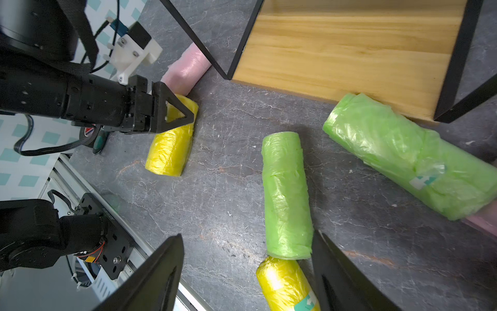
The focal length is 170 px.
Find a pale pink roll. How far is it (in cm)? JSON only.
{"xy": [189, 68], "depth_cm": 32.1}
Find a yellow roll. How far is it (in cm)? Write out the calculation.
Position in the image: (287, 290)
Endpoints: (265, 297), (306, 278)
Size in the image = √((306 - 265)² + (297 - 278)²) = 45 px
Real size ≈ 4.8 cm
Depth = focal length × real size / size in the image = 170 × 4.8 / 45 = 18.1 cm
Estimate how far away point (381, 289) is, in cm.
18.3
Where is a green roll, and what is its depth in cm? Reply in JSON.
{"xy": [446, 177], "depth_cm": 15.2}
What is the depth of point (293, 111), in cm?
26.8
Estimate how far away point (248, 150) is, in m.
0.280
